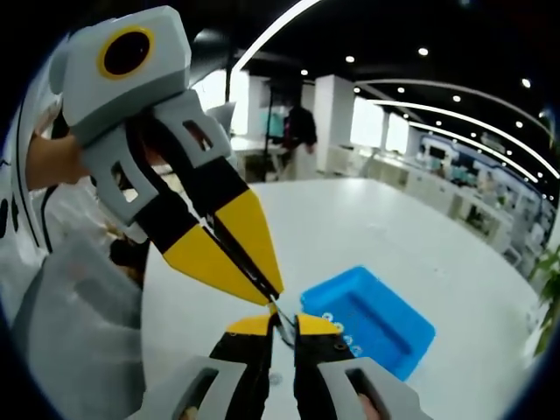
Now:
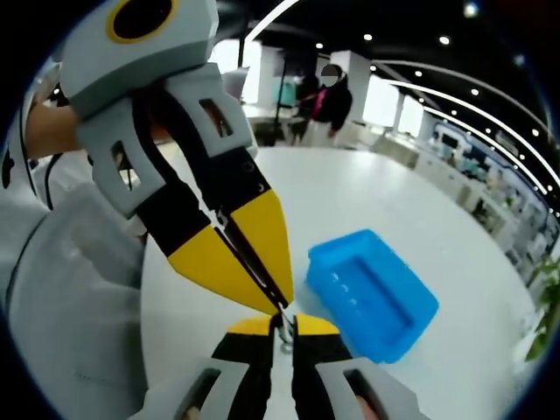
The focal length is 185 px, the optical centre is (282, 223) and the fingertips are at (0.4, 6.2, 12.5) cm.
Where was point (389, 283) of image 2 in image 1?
[384, 315]
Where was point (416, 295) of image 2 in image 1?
[411, 324]
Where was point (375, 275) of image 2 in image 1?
[370, 308]
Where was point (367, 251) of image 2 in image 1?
[360, 287]
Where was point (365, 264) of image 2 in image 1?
[358, 299]
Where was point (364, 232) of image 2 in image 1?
[356, 269]
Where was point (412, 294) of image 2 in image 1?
[408, 324]
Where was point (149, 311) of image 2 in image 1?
[149, 345]
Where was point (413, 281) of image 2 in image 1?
[408, 312]
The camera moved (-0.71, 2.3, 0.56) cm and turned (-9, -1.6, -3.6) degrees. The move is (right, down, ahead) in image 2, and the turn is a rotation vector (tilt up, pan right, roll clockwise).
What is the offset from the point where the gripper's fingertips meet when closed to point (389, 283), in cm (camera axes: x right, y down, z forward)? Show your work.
Match in image 1: (384, 315)
Lens distortion: too large to triangulate
Depth by eye: about 23.8 cm
Right of the camera: about 16.4 cm
Down from the camera: about 9.1 cm
Offset = (right, down, depth) - fingertips = (16.4, 9.1, 23.8) - (0.4, 6.2, 12.5) = (16.0, 2.9, 11.3) cm
Between the fingers? no
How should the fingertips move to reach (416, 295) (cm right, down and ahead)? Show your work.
Match in image 1: (411, 324)
Lens distortion: too large to triangulate
Depth by eye: about 19.5 cm
Right of the camera: about 18.7 cm
Down from the camera: about 10.1 cm
Offset = (right, down, depth) - fingertips = (18.7, 10.1, 19.5) - (0.4, 6.2, 12.5) = (18.3, 3.9, 7.0) cm
Between the fingers? no
